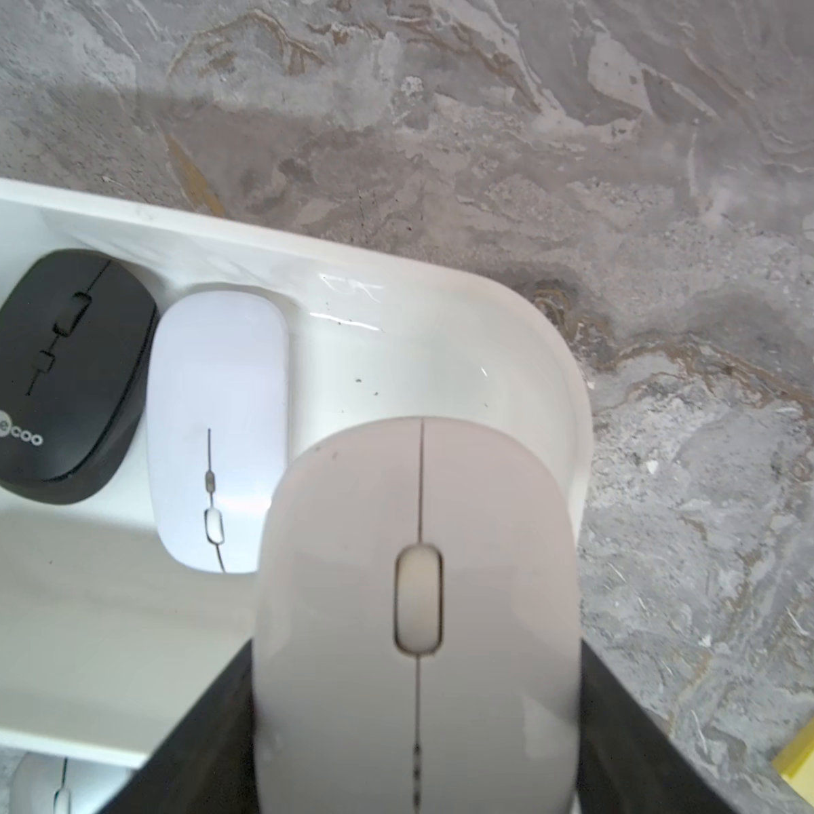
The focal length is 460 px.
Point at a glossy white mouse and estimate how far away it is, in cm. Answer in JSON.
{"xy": [416, 648], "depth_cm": 7.2}
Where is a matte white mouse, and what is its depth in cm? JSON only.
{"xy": [217, 371], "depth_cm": 18.3}
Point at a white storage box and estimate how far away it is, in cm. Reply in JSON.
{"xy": [9, 620], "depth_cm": 17.9}
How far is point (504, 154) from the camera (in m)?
0.20
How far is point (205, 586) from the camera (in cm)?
21.2
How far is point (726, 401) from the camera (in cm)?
21.2
